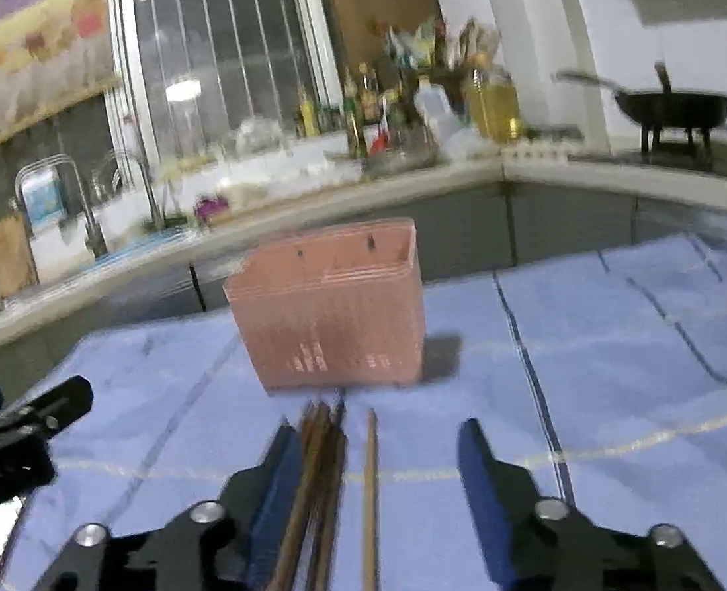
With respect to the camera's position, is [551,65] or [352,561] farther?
[551,65]

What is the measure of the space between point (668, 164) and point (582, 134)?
0.597 meters

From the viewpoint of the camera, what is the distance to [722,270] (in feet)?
1.315

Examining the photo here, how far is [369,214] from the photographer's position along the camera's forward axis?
85.6 cm

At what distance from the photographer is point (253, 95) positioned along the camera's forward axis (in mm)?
1412

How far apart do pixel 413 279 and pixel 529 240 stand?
731mm

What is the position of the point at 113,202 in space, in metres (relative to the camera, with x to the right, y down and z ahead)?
(-0.816, -0.323, 1.128)

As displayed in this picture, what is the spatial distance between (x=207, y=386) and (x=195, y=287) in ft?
1.381

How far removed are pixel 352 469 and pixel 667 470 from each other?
21.6 centimetres

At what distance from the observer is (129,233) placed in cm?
115.1

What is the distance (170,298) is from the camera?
0.758m

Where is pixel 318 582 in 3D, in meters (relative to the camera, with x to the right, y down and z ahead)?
(-0.027, 0.158, 0.185)

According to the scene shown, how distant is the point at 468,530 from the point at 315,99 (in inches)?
57.41

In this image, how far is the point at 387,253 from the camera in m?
0.394

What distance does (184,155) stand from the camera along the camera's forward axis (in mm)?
1348

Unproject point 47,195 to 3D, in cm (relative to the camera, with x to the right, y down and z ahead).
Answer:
(-105.1, -36.3, 102.5)

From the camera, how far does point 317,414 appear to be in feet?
1.061

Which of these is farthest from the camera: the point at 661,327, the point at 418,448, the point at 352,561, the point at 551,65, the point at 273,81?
the point at 273,81

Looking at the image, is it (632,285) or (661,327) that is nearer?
(661,327)

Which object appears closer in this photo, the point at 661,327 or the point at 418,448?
the point at 418,448

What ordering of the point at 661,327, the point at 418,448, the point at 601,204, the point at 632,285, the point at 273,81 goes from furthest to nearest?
the point at 273,81, the point at 601,204, the point at 632,285, the point at 661,327, the point at 418,448

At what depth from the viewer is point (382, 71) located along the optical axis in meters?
1.284

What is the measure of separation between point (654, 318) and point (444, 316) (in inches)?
9.33
